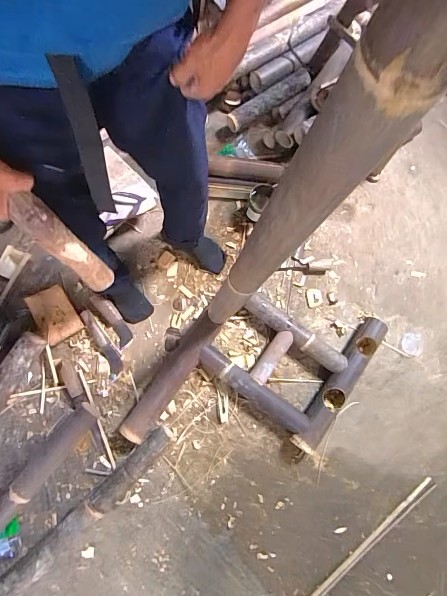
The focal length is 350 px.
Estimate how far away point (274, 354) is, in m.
1.12
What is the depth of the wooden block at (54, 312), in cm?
109.8
